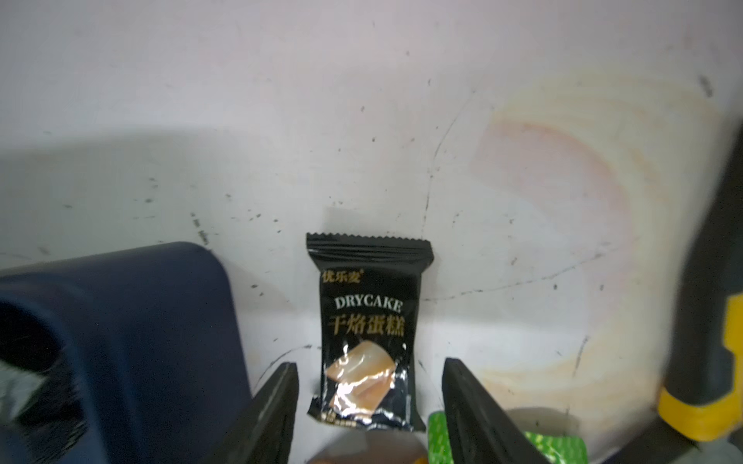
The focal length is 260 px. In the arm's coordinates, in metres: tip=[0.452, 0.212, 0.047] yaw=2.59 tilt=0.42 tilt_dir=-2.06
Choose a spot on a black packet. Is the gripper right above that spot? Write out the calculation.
Black packet: at (372, 269)
Where the gripper would land: (370, 355)
Offset right in the image ≈ 0.001 m
Offset up in the image ≈ 0.035 m
Image right, in the arm's axes = (cos(yaw), sin(yaw)) = (cos(2.59), sin(2.59)) = (-0.852, 0.524)
Image up, in the arm's axes = (-sin(yaw), cos(yaw)) = (-0.524, -0.852)
Move = offset right × image right + offset up × image up = 0.001 × (-0.852, 0.524) + 0.035 × (-0.524, -0.852) = (-0.019, -0.029) m
Goal = tip + move = (0.452, 0.212) + (-0.019, -0.029) = (0.433, 0.183) m
Distance to move = √((-0.019)² + (-0.029)²) = 0.035 m
Lined up (within 0.02 m)? 0.035 ≥ 0.02, so no
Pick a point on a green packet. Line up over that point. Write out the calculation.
Green packet: at (561, 447)
Where the gripper would land: (370, 355)
Offset right in the image ≈ 0.084 m
Offset up in the image ≈ -0.039 m
Image right, in the arm's axes = (cos(yaw), sin(yaw)) = (cos(2.59), sin(2.59)) = (-0.852, 0.524)
Image up, in the arm's axes = (-sin(yaw), cos(yaw)) = (-0.524, -0.852)
Move = offset right × image right + offset up × image up = 0.084 × (-0.852, 0.524) + (-0.039) × (-0.524, -0.852) = (-0.051, 0.077) m
Goal = tip + move = (0.452, 0.212) + (-0.051, 0.077) = (0.401, 0.289) m
Distance to move = √((-0.051)² + 0.077²) = 0.092 m
Lined up before moving (within 0.02 m)? 0.092 ≥ 0.02, so no
